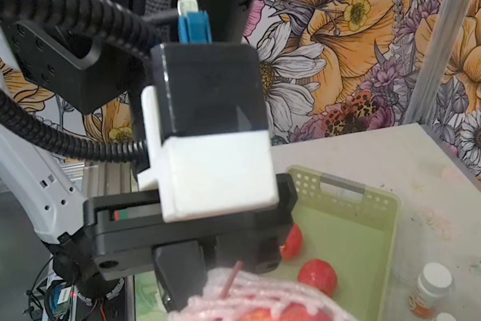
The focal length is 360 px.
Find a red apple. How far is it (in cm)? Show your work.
Pixel: (317, 274)
Opposite edges: (301, 266), (337, 284)
Apparent size = sqrt((337 - 301)^2 + (284 - 266)^2) = 40 px
Physical size ≈ 5.9 cm
Depth = focal length * physical size / apparent size = 360 * 5.9 / 40 = 53.1 cm
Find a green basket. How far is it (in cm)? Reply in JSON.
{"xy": [345, 213], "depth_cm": 68.5}
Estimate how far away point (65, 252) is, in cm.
44.9
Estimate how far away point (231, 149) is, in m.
0.108
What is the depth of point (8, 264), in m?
0.593
